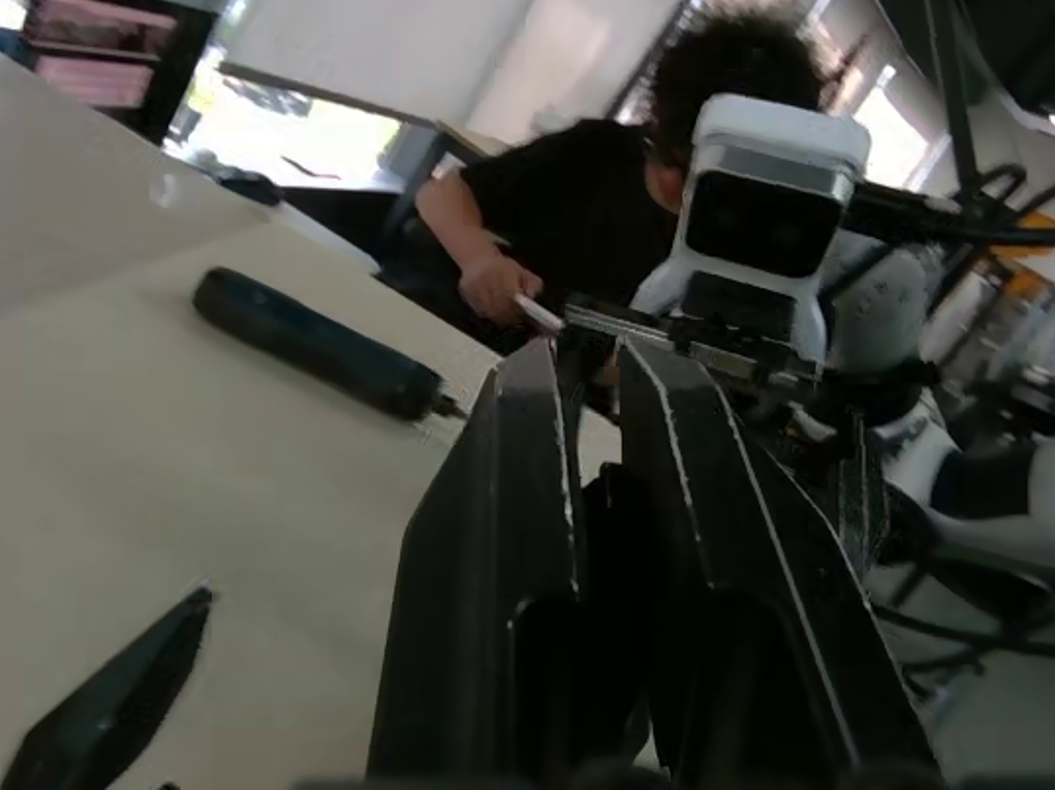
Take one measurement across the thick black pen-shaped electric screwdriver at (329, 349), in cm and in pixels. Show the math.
Physical size ~ 3.6 cm
Edges: (318, 374), (342, 325)
Size in the image = sqrt((342 - 318)**2 + (374 - 325)**2) = 55 px
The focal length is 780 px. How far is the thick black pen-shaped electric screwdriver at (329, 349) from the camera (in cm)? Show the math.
Depth = focal length * physical size / size in the image = 780 * 3.6 / 55 = 51.1 cm
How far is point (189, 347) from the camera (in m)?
0.460
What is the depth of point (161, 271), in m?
0.526
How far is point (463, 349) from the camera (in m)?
0.745
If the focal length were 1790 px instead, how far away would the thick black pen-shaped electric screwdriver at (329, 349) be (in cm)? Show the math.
Depth = focal length * physical size / size in the image = 1790 * 3.6 / 55 = 117.2 cm
